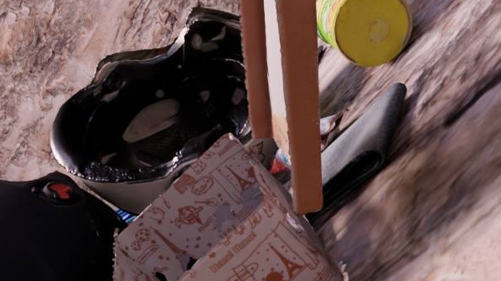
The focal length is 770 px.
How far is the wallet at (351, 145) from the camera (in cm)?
60.1
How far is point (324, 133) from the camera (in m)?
0.701
